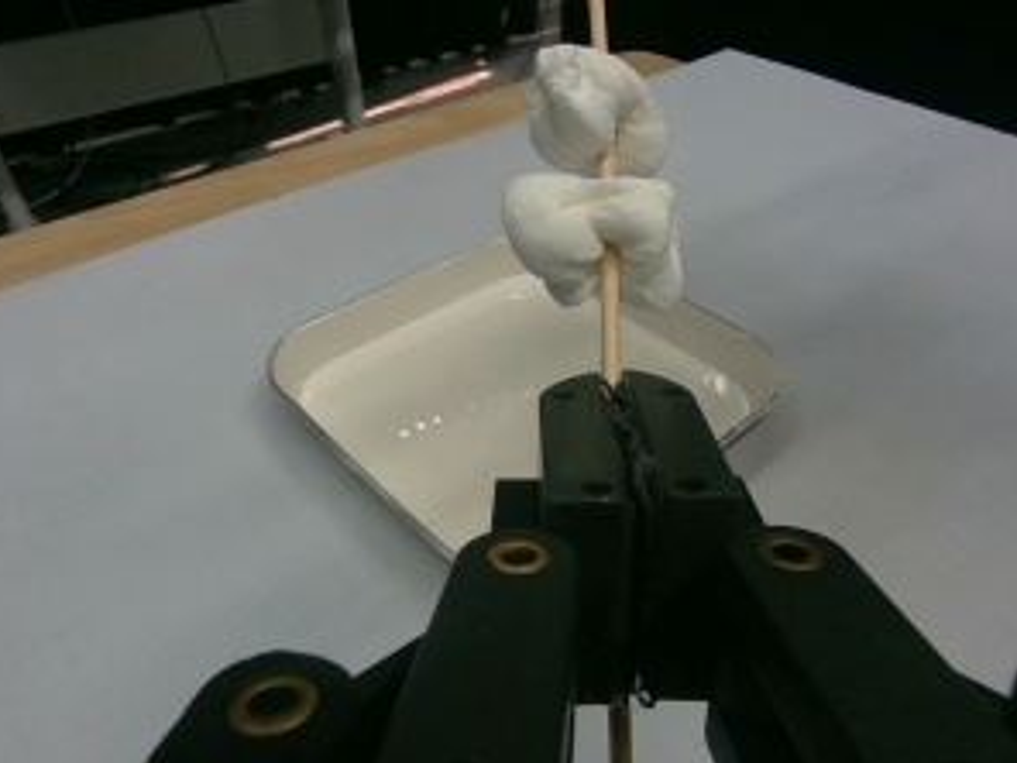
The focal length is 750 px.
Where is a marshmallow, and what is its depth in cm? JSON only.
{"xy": [572, 214], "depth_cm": 9.2}
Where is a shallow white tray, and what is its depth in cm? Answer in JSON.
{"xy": [414, 372], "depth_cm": 29.7}
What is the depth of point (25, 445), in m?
0.268
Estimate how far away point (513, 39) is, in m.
2.504
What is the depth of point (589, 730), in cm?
19.3
